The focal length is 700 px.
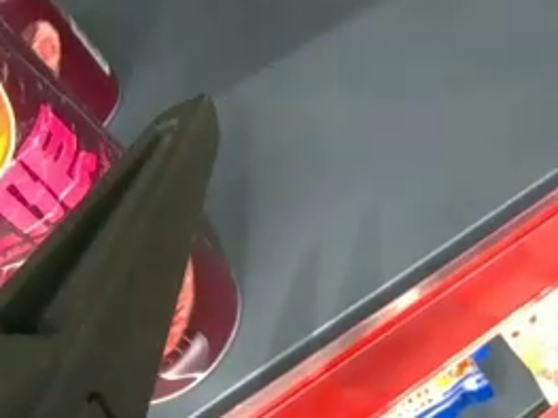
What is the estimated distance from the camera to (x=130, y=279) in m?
0.096

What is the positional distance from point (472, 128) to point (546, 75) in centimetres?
4.4

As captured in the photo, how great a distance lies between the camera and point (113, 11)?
40.1 centimetres

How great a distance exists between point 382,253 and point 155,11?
0.202 meters

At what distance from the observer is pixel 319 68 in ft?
1.098

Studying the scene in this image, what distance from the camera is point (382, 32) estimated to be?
1.094 ft

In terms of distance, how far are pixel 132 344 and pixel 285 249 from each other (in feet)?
0.638

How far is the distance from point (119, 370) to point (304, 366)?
17.5 cm

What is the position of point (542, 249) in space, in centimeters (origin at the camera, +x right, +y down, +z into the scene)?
(10.7, 1.7, 26.9)

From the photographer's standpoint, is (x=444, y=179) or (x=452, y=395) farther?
(x=452, y=395)

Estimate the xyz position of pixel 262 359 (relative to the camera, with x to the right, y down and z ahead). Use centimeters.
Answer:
(-0.4, 5.5, 26.9)

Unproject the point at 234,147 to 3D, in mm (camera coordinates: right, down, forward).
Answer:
(-18, -28, 326)

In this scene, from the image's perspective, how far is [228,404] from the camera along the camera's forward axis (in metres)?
0.265

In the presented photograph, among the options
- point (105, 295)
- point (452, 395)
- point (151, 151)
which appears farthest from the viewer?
point (452, 395)

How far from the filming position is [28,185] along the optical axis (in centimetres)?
17.7

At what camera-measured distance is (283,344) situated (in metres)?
0.269

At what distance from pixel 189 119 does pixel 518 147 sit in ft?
0.643

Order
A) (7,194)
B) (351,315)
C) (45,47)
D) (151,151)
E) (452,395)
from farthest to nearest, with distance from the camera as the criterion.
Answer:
(452,395), (45,47), (351,315), (7,194), (151,151)

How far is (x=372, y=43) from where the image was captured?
332 millimetres

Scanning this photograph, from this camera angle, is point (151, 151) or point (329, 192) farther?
point (329, 192)

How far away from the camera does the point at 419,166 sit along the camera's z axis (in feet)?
0.948

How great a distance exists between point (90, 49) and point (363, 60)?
12.9 cm

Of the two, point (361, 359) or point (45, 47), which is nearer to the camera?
point (361, 359)
